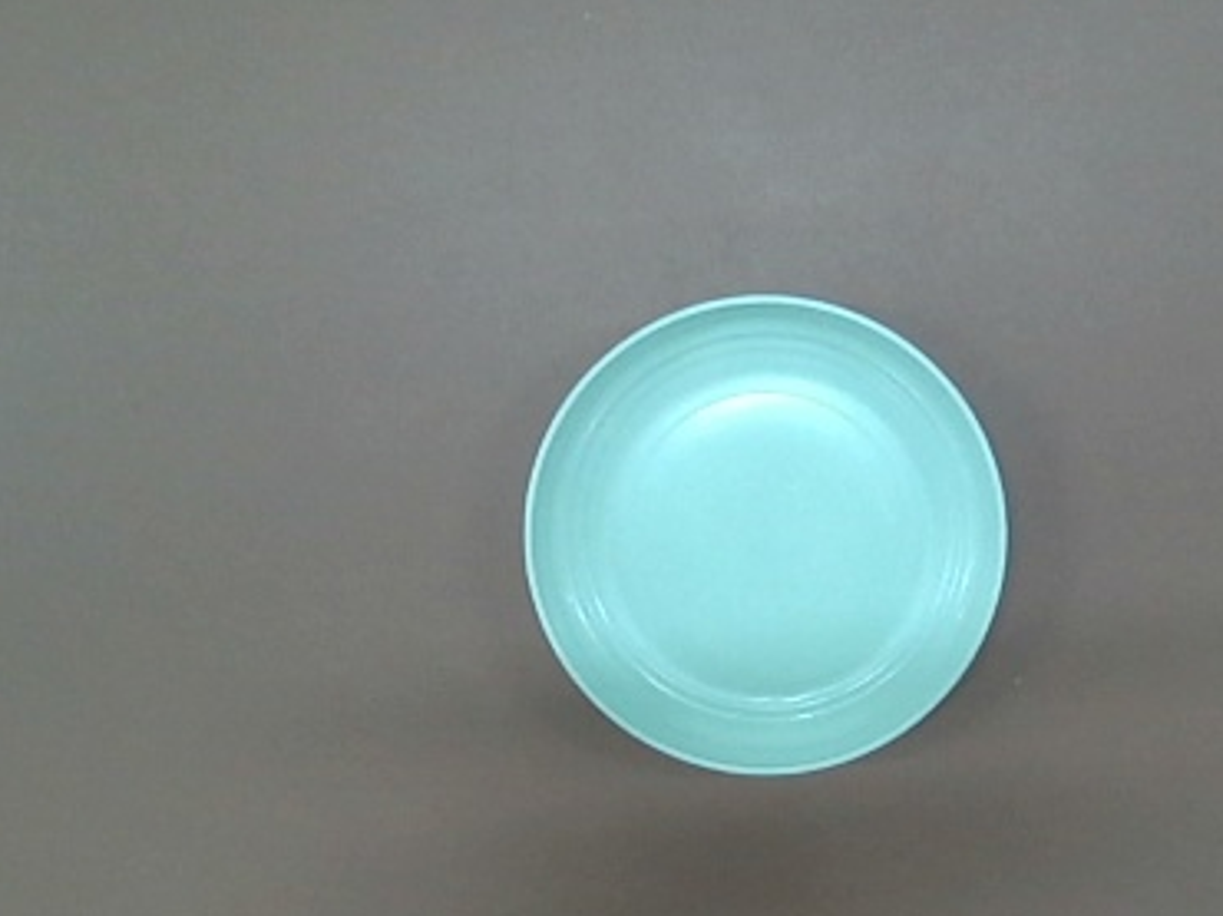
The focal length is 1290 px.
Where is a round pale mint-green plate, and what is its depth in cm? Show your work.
Location: (768, 500)
Opposite edges: (527, 534), (1006, 534)
Apparent span = 1006 − 527 = 479 px
Actual span ≈ 19.6 cm
Depth = focal length × actual span ÷ apparent span = 1290 × 19.6 ÷ 479 = 52.8 cm
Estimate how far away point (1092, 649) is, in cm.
55.4
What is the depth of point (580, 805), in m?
0.567
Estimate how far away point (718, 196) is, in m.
0.526
